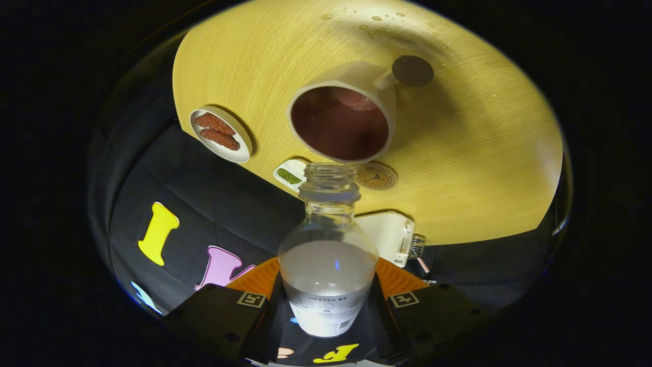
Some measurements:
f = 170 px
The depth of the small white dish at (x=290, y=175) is 41.2 centimeters.
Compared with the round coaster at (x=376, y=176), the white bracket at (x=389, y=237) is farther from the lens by 5.5 centimeters.
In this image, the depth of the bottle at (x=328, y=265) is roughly 8.2 centimeters.
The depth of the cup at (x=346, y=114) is 17.9 centimeters.
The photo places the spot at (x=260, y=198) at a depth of 61.9 centimeters.
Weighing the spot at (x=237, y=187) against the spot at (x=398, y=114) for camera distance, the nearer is the spot at (x=398, y=114).
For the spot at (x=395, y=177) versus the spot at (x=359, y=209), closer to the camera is the spot at (x=395, y=177).
